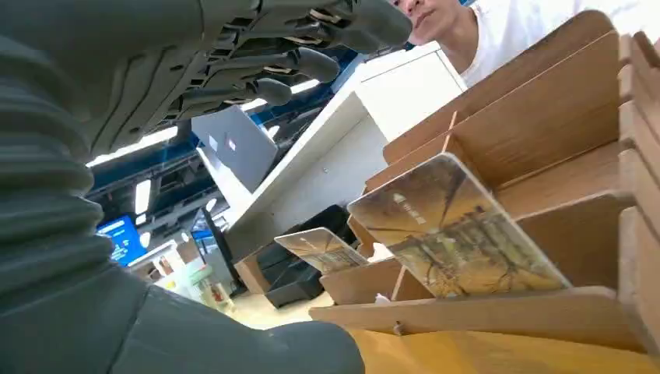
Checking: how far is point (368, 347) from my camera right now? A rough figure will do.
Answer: 20cm.
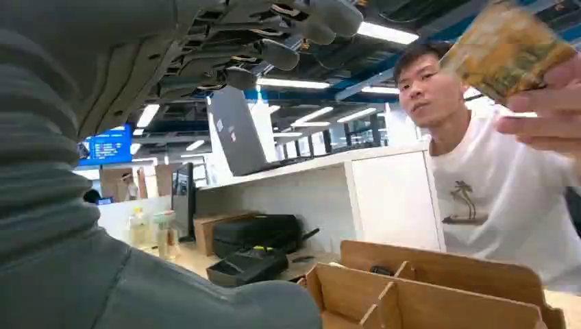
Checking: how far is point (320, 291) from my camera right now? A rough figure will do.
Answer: 32cm.
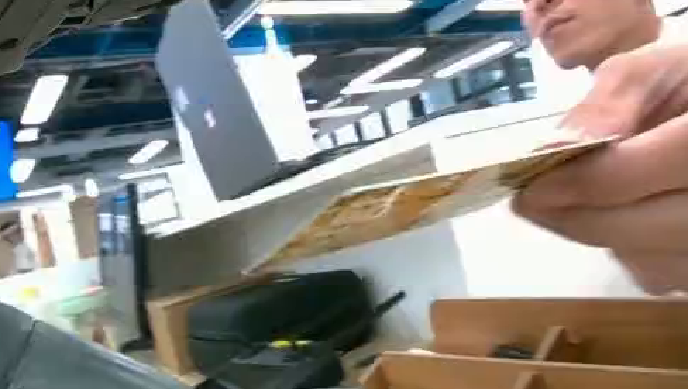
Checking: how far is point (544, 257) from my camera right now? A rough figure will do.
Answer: 46cm.
